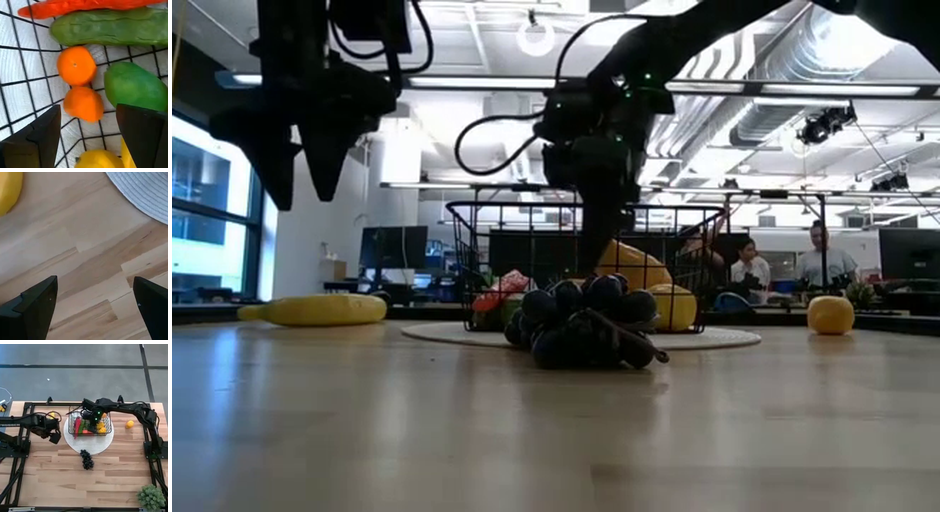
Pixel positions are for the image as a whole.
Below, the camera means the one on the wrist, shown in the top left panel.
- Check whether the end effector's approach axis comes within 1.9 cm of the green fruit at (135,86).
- no
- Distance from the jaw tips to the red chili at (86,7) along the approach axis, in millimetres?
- about 52 mm
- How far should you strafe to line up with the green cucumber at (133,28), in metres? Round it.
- 0.04 m to the right
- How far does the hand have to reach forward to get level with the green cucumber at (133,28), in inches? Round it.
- about 2 in
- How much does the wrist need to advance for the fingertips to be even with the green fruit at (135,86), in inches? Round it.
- about 1 in
